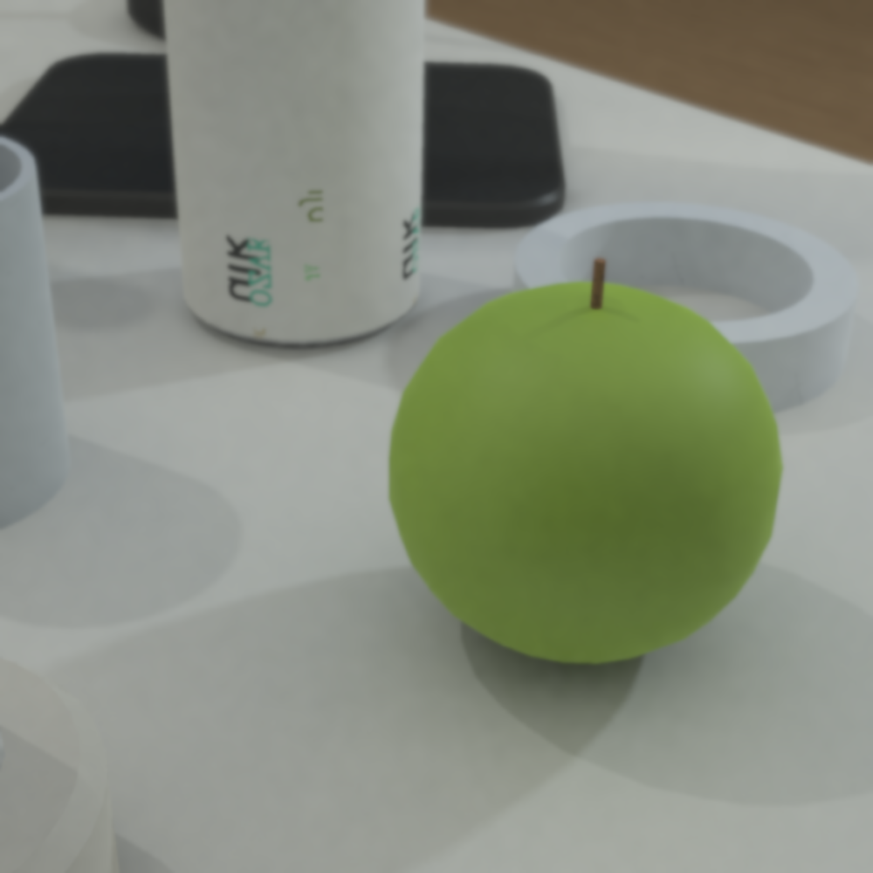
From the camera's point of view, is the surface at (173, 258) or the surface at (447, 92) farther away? The surface at (447, 92).
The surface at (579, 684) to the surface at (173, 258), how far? 247mm.
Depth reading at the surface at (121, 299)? 478mm.
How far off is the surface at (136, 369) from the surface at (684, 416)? 203mm.
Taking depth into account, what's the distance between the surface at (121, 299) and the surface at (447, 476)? 217mm.
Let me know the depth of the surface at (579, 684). 321mm.
